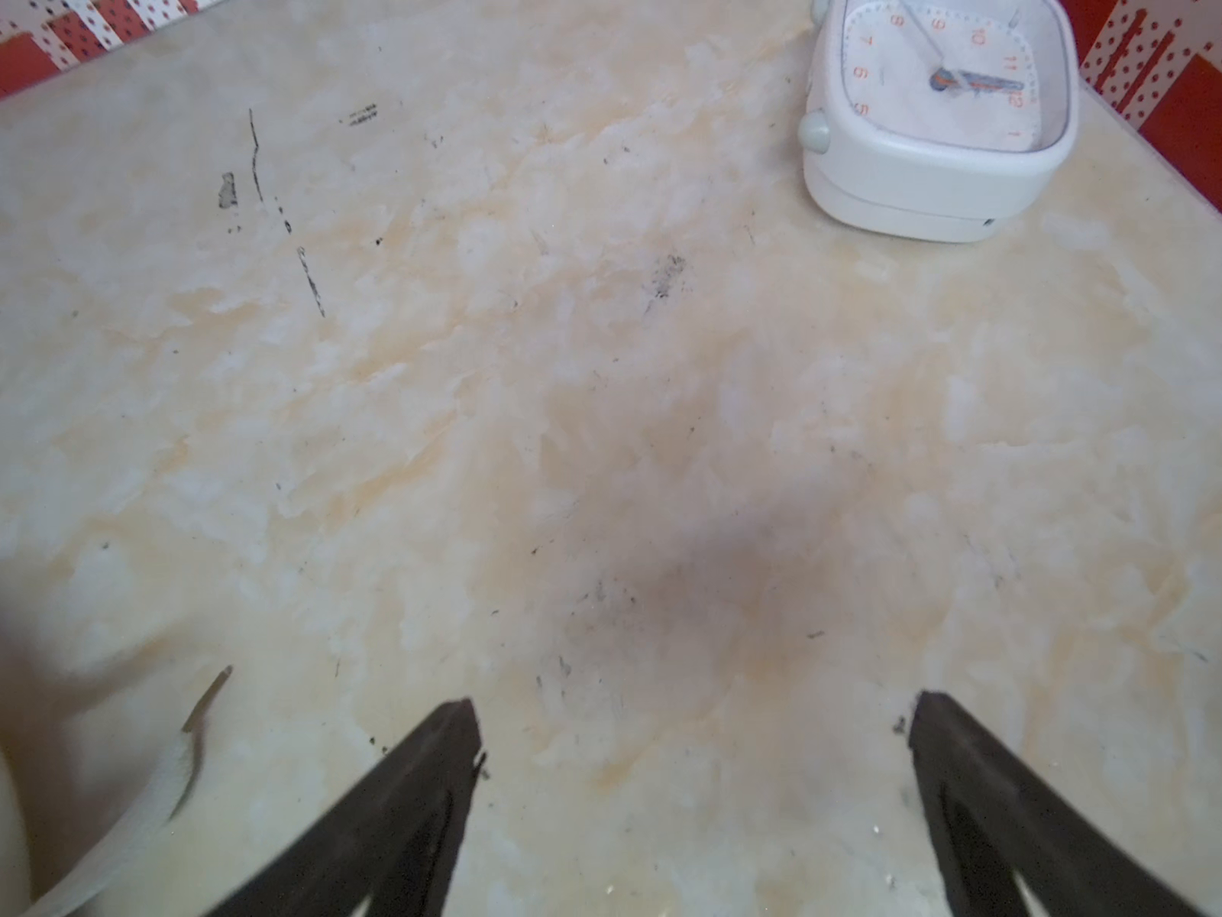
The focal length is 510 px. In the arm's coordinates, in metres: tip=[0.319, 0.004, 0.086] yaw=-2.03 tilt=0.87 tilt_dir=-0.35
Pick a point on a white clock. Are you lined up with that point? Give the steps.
White clock: pixel (939, 125)
Going straight down, the gripper lands at: (720, 719)
Error right in the image ≈ 0.079 m
Error up in the image ≈ 0.171 m
Image right, in the arm's axes = (cos(yaw), sin(yaw)) = (cos(-2.03), sin(-2.03)) = (-0.443, -0.896)
Image up, in the arm's axes = (-sin(yaw), cos(yaw)) = (0.896, -0.443)
Move = error right * image right + error up * image up = 0.079 * (-0.443, -0.896) + 0.171 * (0.896, -0.443) = (0.118, -0.147) m
Target = tip + move = (0.319, 0.004) + (0.118, -0.147) = (0.437, -0.143) m
Length of the move = sqrt(0.118^2 + (-0.147)^2) = 0.189 m
Lined up (within 0.02 m)? 0.189 >= 0.02, so no
